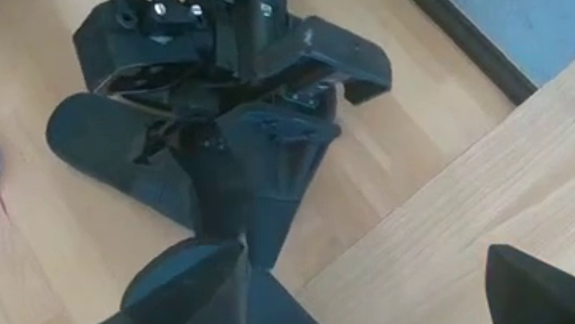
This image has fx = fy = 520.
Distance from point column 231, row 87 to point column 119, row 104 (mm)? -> 292
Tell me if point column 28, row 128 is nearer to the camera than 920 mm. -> Yes
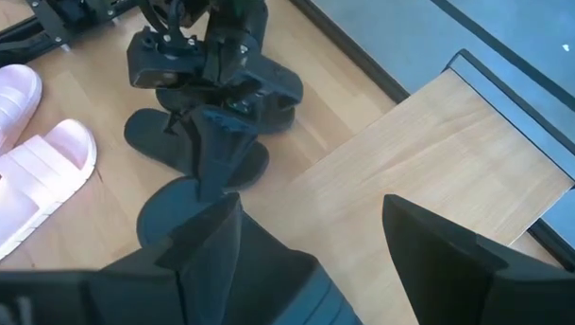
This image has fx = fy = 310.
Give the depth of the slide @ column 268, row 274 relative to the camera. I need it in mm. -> 265
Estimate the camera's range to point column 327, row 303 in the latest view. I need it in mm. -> 246
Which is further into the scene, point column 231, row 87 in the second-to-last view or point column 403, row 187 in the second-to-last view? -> point column 403, row 187 in the second-to-last view
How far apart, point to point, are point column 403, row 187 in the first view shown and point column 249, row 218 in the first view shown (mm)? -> 279
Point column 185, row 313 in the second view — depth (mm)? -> 62
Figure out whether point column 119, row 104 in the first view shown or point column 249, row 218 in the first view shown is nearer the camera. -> point column 249, row 218 in the first view shown
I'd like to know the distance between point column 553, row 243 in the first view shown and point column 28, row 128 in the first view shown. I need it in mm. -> 500
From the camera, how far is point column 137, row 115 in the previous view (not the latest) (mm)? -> 519
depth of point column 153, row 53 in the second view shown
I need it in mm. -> 234
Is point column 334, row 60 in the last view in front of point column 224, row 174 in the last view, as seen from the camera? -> No
